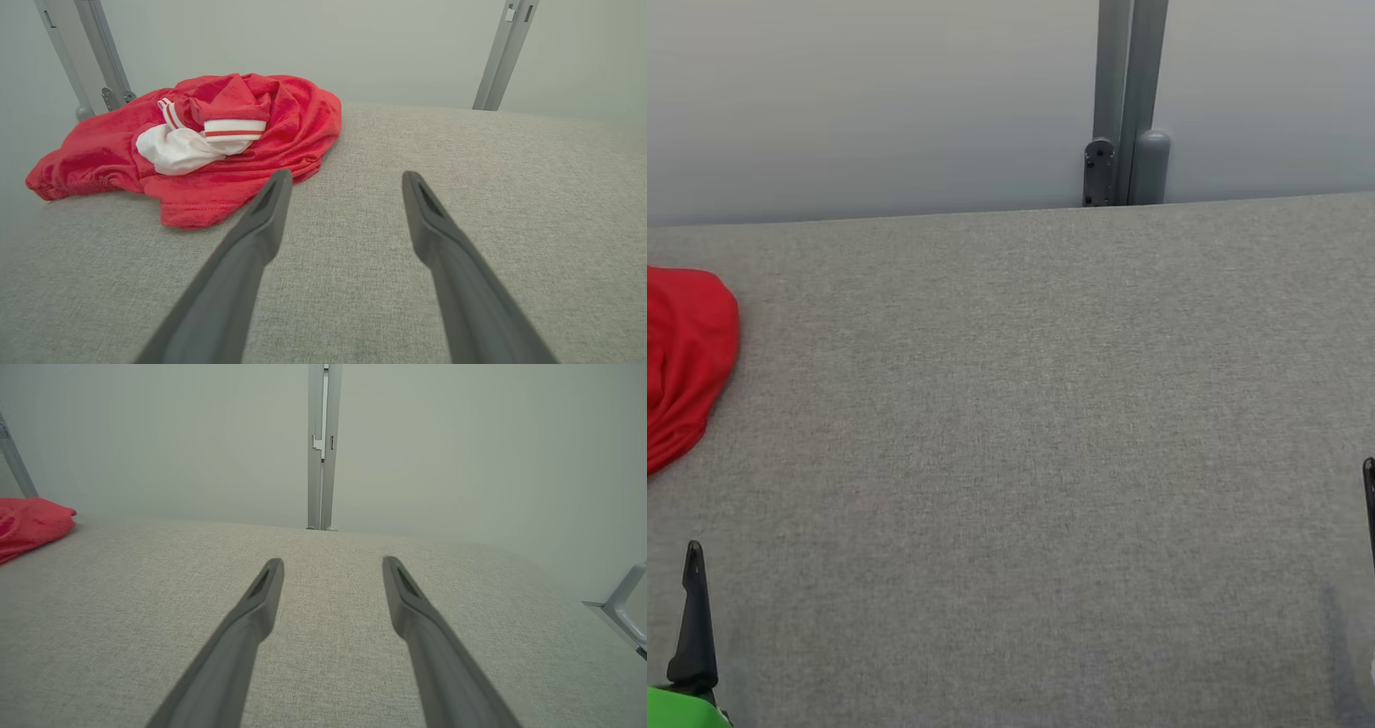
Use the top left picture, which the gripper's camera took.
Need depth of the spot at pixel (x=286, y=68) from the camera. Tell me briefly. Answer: Close to 71.0 centimetres.
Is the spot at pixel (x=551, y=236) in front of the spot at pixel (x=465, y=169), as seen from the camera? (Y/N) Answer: Y
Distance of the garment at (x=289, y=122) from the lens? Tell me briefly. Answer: Depth: 26.9 centimetres.
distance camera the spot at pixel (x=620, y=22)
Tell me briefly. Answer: It's 55.3 centimetres away.
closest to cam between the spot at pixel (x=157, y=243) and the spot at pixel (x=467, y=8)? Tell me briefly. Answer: Should be the spot at pixel (x=157, y=243).
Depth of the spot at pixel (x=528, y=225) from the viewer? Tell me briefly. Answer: About 22.8 centimetres from the camera.
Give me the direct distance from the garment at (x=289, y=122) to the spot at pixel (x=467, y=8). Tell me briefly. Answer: ~57.9 centimetres
